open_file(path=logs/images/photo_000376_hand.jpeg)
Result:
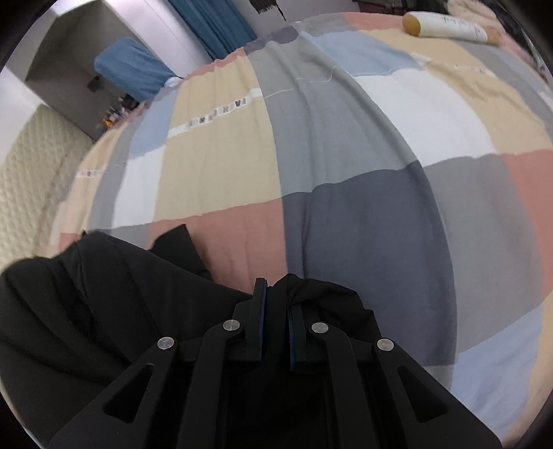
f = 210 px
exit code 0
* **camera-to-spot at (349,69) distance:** 0.24 metres.
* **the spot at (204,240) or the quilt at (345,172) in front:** The quilt at (345,172).
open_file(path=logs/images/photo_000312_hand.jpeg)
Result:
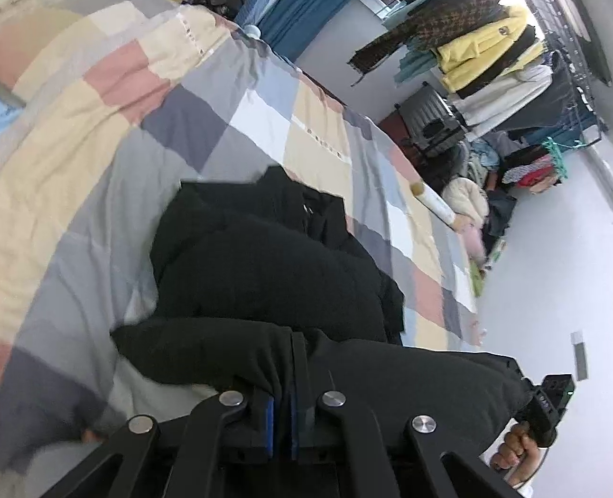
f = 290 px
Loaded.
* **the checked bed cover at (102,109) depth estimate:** 0.37 metres.
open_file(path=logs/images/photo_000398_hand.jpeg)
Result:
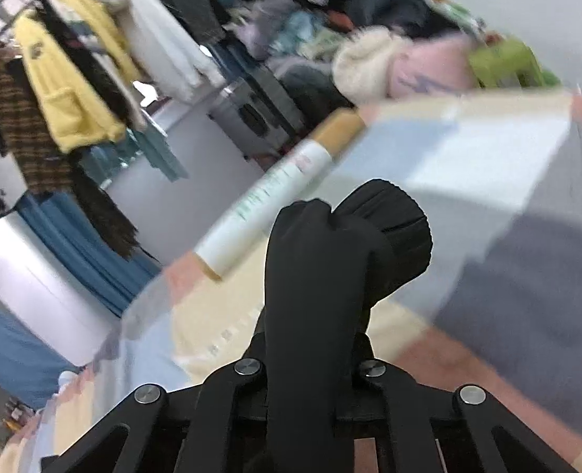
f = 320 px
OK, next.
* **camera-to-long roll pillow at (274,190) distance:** 0.57 metres.
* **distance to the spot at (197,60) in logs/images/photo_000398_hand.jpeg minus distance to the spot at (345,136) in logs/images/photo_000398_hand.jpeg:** 0.30 metres.
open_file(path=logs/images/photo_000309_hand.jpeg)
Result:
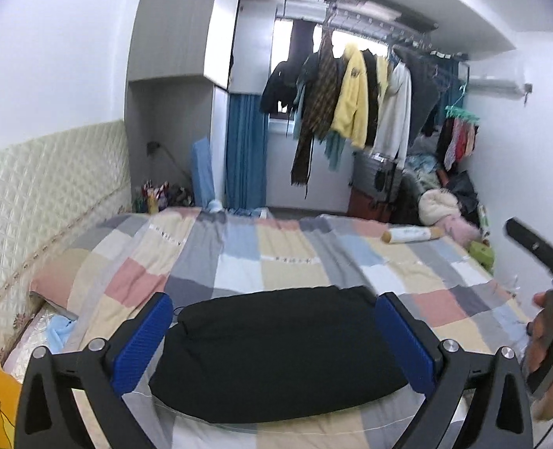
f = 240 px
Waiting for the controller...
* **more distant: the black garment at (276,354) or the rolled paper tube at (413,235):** The rolled paper tube.
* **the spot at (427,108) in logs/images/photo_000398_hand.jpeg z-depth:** 0.52 metres.
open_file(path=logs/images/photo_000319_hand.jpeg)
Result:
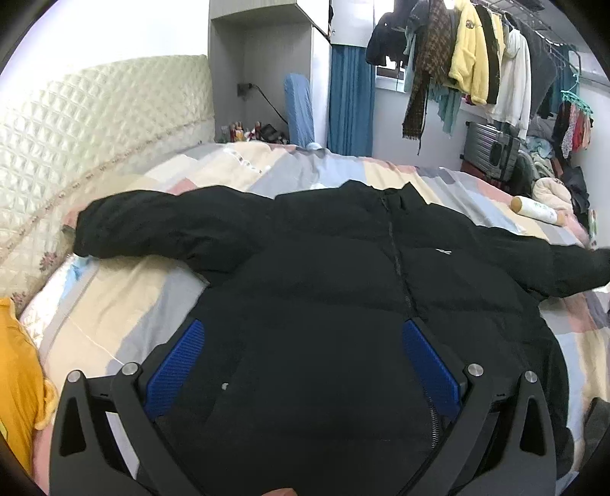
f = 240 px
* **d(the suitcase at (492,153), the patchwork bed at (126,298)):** 2.18 metres.
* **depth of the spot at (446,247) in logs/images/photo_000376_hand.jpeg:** 0.13 metres.
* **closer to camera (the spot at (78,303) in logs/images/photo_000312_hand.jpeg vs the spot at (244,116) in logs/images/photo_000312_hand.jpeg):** The spot at (78,303) in logs/images/photo_000312_hand.jpeg.
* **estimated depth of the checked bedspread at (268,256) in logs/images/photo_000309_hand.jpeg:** 0.89 metres.
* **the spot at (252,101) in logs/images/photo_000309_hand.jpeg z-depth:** 2.03 metres.
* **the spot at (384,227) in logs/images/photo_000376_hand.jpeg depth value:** 0.16 metres.
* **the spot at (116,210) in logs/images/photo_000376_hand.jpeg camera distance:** 0.37 metres.
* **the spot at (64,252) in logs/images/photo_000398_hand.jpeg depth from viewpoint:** 1.65 metres.
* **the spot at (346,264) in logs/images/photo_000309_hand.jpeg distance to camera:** 0.87 metres.
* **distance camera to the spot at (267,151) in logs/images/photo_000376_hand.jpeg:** 0.25 metres.
